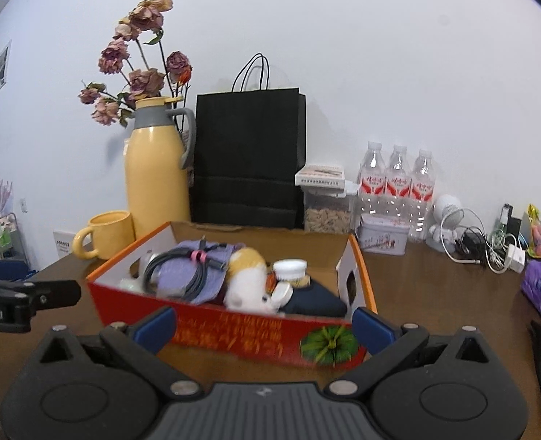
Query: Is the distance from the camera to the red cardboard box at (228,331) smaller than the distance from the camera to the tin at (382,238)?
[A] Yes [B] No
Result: A
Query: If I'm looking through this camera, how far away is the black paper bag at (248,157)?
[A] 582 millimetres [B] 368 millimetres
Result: A
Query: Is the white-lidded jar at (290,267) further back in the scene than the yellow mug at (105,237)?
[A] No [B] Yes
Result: A
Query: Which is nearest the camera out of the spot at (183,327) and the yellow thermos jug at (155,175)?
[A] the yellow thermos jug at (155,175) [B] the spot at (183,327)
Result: B
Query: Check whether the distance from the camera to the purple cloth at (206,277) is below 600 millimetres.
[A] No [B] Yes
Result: B
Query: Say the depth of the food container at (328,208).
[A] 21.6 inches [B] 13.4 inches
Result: A
